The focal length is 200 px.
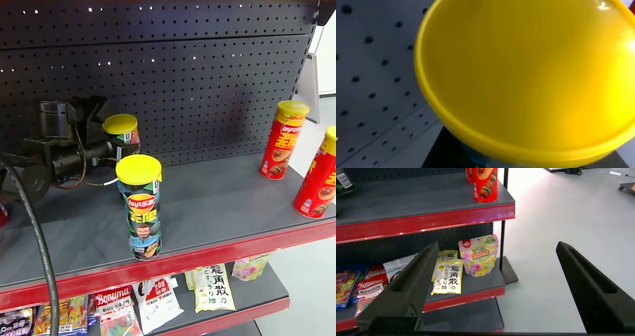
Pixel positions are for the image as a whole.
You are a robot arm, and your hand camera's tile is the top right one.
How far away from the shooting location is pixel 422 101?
263mm

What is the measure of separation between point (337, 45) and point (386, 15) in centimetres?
4.5

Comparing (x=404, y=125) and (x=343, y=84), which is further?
(x=404, y=125)

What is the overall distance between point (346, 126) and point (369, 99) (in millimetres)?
36

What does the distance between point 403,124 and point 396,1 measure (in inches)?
5.95

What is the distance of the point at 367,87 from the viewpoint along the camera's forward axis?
20.3 centimetres

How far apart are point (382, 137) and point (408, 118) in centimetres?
3.6

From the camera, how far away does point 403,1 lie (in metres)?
0.182

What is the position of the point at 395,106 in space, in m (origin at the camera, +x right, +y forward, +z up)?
(-0.105, 0.237, -0.027)

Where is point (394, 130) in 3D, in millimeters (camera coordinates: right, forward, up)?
(-114, 254, -59)

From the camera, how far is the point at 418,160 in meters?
0.264

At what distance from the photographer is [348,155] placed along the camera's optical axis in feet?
0.748

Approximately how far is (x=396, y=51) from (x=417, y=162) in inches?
5.84

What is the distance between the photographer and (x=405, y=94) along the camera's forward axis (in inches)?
9.50

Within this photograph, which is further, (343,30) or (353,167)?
(353,167)

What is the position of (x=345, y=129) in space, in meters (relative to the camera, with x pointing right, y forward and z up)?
(-0.144, 0.210, -0.047)

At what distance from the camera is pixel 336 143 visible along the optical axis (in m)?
0.211

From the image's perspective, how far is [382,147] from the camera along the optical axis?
0.833 ft

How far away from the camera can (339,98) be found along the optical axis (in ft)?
0.625

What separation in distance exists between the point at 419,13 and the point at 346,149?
0.168m
